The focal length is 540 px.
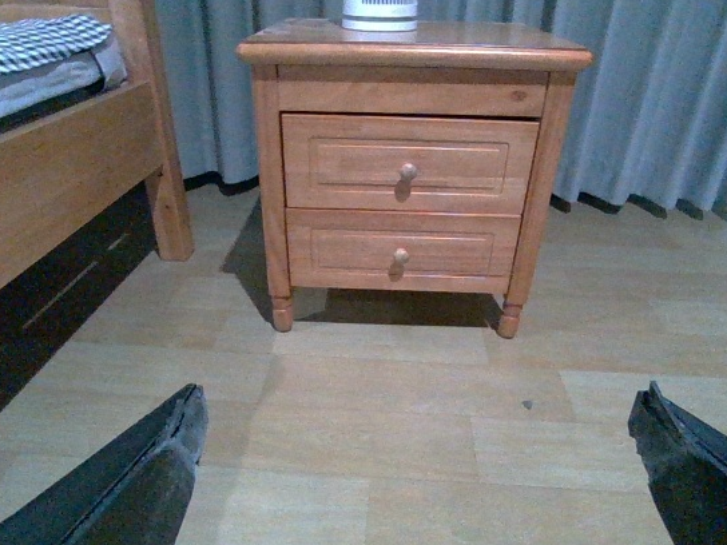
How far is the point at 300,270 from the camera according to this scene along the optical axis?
2.857 ft

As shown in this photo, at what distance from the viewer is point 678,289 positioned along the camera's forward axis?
1121mm

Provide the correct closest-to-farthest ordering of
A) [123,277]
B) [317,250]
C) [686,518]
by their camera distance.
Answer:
[686,518], [317,250], [123,277]

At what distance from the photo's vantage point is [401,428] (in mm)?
764

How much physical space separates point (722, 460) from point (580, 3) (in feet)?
4.197

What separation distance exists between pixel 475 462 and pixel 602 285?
0.608 meters

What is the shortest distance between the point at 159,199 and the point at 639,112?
109.5 cm

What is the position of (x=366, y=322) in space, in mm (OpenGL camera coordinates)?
(6, -96, -1009)

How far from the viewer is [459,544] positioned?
1.970 feet

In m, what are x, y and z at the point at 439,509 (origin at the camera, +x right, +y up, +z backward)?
(0.093, -0.292, -0.642)

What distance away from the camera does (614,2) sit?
1132 mm

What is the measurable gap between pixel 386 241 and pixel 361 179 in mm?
106

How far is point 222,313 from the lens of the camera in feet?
3.342

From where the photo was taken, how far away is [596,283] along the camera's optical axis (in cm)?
114.4

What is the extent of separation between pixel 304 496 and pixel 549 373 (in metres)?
0.461

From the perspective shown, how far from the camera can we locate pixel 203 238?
4.246ft

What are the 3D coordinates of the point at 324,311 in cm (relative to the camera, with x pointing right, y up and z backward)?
(-7.7, -7.8, -104.0)

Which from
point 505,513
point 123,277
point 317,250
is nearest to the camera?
point 505,513

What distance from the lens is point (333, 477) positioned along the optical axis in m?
0.683

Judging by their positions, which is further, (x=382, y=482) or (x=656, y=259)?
(x=656, y=259)

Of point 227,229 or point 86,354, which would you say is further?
point 227,229

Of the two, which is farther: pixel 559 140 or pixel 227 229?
pixel 227 229

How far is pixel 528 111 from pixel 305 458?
1.862 feet
